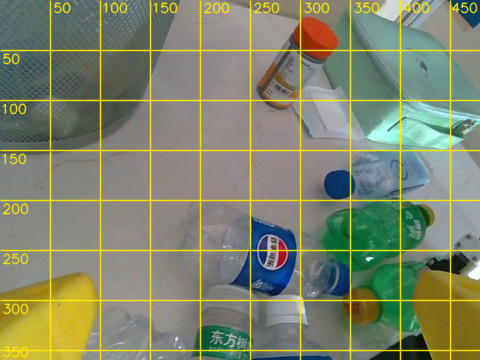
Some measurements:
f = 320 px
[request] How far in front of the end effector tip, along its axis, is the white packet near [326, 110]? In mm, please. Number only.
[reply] 395
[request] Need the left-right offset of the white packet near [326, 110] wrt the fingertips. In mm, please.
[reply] right by 109
